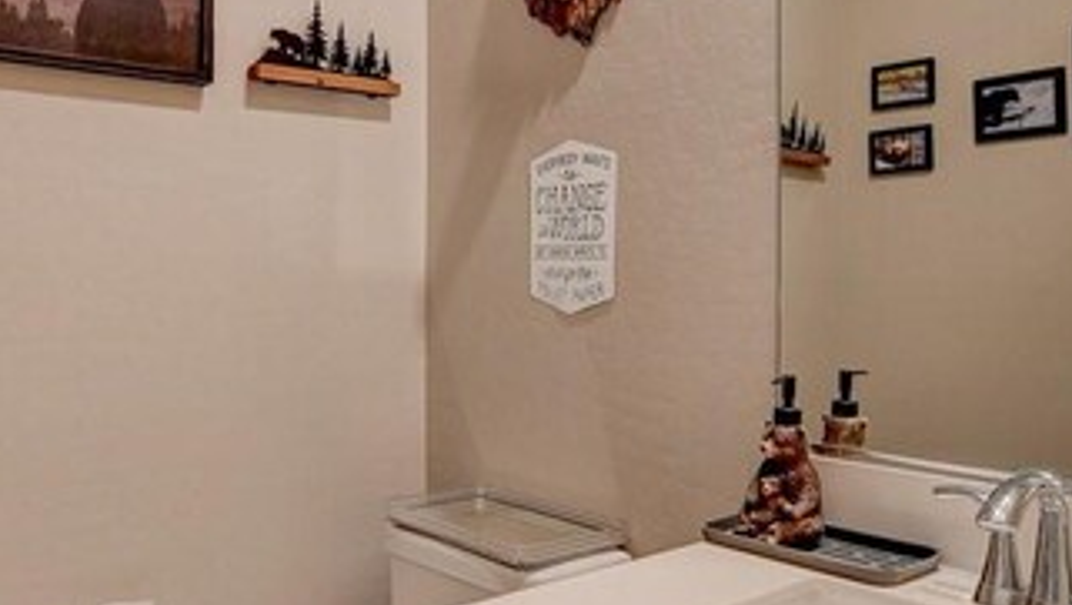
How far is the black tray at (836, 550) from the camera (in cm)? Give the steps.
Endpoints: (705, 523), (932, 571)
Actual span ≈ 28.7 cm
Span in the image = √((932 − 705)² + (571 − 523)²) = 232 px
Focal length ≈ 970 px
Depth = focal length × actual span ÷ span in the image = 970 × 28.7 ÷ 232 = 120.0 cm
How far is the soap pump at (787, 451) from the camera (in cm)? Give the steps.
Endpoints: (795, 376), (751, 538)
Actual span ≈ 21.9 cm
Span in the image = √((795 − 751)² + (538 − 376)²) = 168 px
Depth = focal length × actual span ÷ span in the image = 970 × 21.9 ÷ 168 = 126.4 cm
